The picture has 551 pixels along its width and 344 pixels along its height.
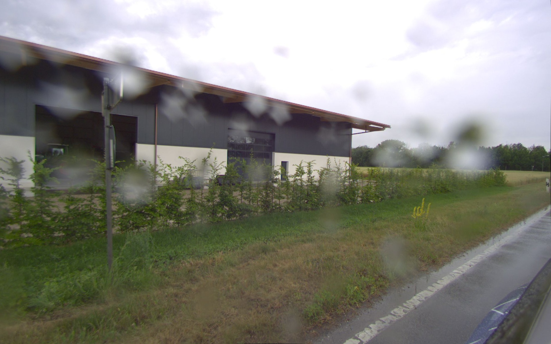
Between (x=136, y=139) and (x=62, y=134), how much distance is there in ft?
72.2

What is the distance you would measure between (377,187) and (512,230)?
21.6ft

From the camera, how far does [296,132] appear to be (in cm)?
3299

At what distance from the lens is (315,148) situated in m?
35.1

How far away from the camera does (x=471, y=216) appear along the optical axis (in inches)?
322

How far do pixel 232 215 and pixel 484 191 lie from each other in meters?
21.9

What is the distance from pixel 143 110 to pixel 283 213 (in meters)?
17.3

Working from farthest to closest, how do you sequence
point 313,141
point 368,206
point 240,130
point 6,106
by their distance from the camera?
point 313,141, point 240,130, point 6,106, point 368,206

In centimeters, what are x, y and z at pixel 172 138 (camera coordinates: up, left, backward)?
(242, 818, -2350)

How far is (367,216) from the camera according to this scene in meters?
10.2

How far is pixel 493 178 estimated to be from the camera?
2772 cm

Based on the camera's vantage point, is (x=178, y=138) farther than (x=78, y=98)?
Yes

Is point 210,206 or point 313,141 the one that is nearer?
point 210,206

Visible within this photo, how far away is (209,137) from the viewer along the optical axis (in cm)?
2567

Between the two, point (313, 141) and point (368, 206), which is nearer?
point (368, 206)

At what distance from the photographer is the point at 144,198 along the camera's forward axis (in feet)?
21.3

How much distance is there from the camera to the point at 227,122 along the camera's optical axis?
26.8 meters

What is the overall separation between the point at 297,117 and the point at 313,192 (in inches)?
920

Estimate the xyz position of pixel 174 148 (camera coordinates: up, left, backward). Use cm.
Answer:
(160, 808, -2362)

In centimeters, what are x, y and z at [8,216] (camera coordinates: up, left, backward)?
(-83, 482, -521)

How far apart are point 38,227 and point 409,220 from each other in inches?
368

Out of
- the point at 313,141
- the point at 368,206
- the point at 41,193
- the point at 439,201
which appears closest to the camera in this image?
the point at 41,193

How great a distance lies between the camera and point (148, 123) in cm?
2225
